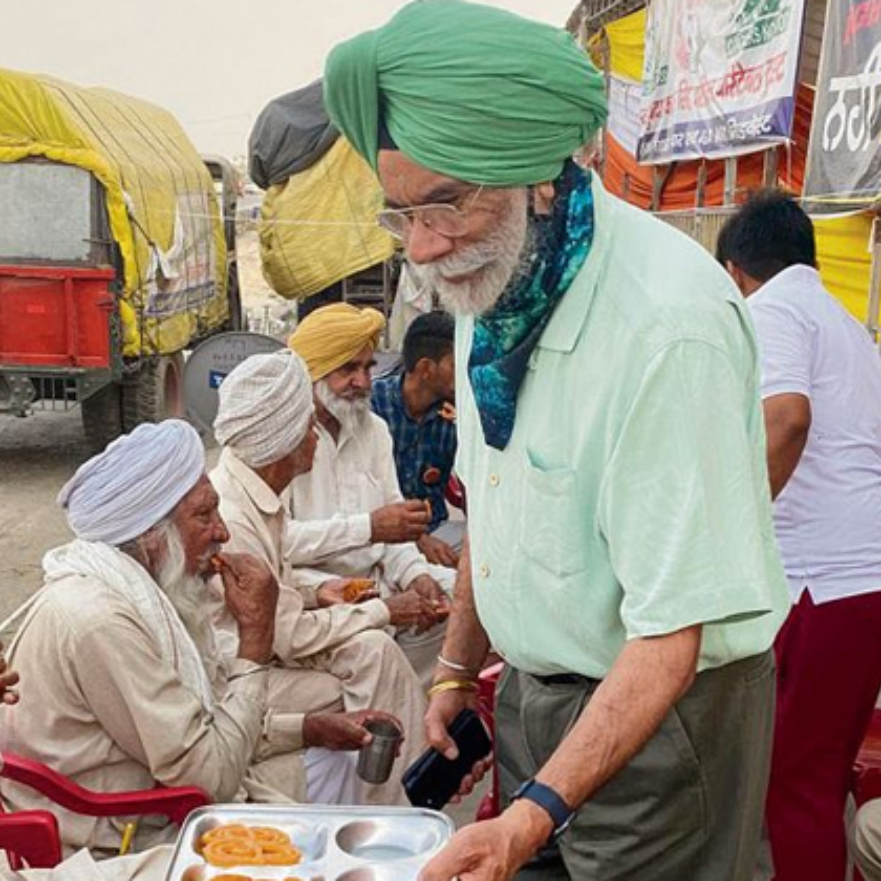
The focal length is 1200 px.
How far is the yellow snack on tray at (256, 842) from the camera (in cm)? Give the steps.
Edge pixels: (198, 850), (300, 851)
Physical size ≈ 16.8 cm
Size in the image = √((300 − 198)² + (851 − 850)²) = 102 px
Depth = focal length × physical size / size in the image = 1200 × 16.8 / 102 = 197.6 cm
